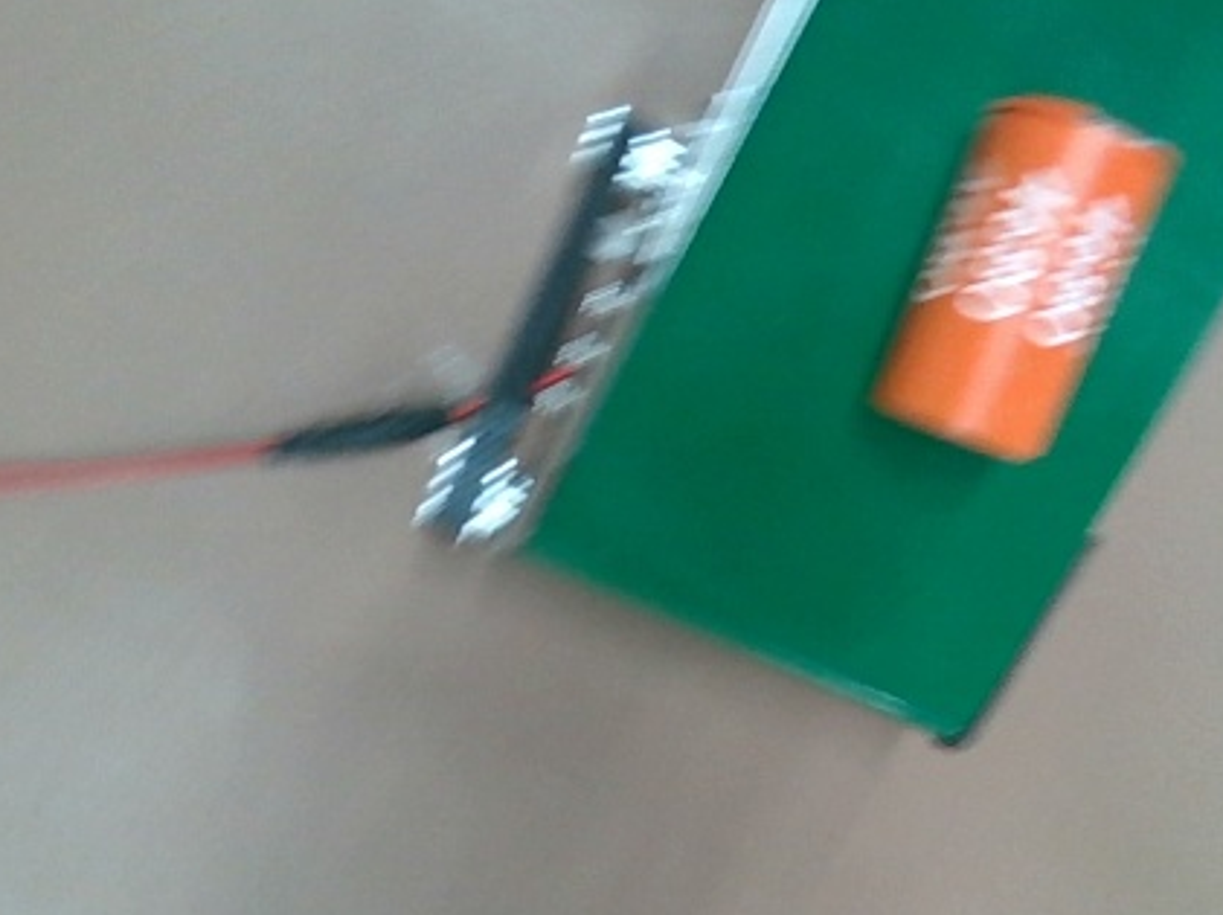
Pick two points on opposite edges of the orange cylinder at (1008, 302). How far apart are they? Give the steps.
True size ~ 8.4 cm
Edges: (948, 435), (1095, 113)
Size in the image = sqrt((1095 - 948)**2 + (435 - 113)**2) = 354 px
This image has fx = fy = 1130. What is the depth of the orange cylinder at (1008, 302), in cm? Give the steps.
Distance from the camera = focal length * true size / size in the image = 1130 * 8.4 / 354 = 26.8 cm
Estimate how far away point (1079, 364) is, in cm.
31.4
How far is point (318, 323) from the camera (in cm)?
34.4
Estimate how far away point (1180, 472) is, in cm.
41.1
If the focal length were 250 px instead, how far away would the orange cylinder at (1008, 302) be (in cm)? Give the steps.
Distance from the camera = focal length * true size / size in the image = 250 * 8.4 / 354 = 5.9 cm
